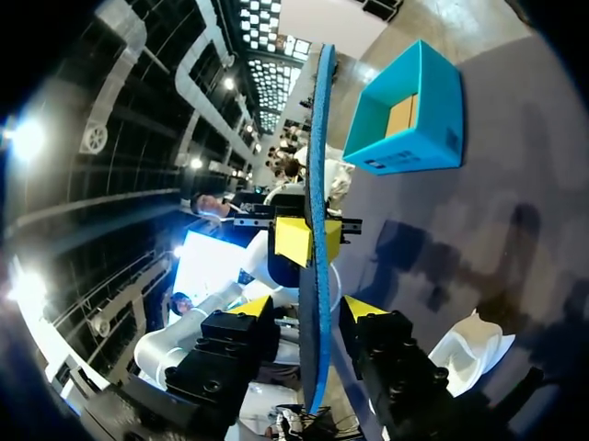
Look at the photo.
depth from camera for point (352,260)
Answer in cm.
about 65.8 cm
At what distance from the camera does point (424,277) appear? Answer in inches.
about 13.0 in
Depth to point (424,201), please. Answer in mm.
about 384 mm
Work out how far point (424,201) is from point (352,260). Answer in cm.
about 34.4 cm
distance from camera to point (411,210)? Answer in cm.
about 42.5 cm
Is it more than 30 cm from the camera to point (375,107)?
yep
